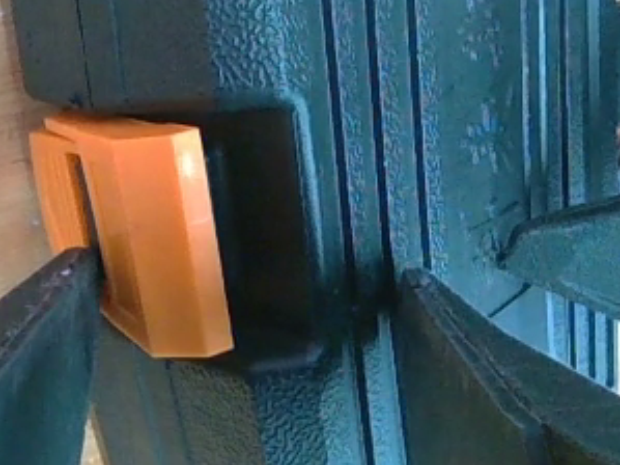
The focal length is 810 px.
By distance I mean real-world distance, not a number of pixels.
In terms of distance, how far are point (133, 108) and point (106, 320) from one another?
0.045m

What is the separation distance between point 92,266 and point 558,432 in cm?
8.4

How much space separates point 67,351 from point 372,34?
2.81 inches

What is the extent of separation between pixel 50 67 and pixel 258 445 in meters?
0.077

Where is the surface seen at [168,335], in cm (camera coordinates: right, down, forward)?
(-2.3, 1.6, 13.0)

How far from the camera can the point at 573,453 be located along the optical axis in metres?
0.069

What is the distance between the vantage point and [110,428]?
177mm

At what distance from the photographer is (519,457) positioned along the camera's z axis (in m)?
0.077

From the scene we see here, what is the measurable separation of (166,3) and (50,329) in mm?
52

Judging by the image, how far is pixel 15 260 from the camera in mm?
163

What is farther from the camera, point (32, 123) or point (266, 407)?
point (32, 123)

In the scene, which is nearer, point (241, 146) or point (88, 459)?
point (241, 146)

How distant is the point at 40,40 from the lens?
14.5 cm

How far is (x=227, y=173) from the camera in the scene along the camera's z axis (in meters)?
0.133

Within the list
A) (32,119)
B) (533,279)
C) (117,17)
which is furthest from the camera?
(533,279)

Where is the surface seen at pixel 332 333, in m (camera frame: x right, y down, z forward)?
(0.004, 0.017, 0.141)

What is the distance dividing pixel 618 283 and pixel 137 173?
10.9 centimetres

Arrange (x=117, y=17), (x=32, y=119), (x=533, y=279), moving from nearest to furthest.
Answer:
(x=117, y=17) → (x=32, y=119) → (x=533, y=279)

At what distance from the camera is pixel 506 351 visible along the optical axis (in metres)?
0.103

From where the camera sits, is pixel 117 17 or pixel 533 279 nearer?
pixel 117 17

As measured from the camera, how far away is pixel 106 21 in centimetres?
12.9

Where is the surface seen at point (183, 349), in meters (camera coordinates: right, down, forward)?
(-0.020, 0.019, 0.130)

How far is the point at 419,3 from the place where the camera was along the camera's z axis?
0.475 ft
